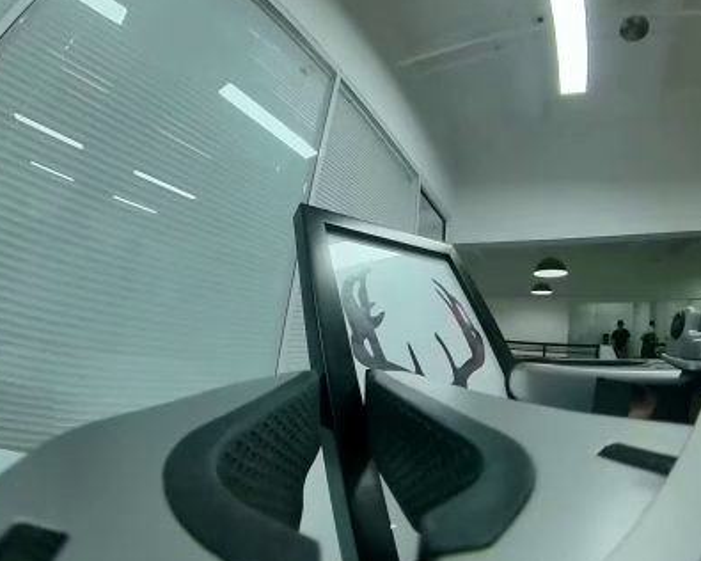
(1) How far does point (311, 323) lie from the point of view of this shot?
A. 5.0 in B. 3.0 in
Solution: A. 5.0 in
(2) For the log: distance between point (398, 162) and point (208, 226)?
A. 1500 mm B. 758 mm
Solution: A. 1500 mm
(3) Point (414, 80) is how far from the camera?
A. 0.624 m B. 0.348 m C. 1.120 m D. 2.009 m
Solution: D. 2.009 m
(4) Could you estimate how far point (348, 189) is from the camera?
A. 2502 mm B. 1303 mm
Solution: B. 1303 mm
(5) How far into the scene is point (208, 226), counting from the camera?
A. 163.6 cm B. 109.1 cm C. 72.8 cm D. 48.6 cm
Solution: C. 72.8 cm
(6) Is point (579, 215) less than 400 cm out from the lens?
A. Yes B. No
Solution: A. Yes
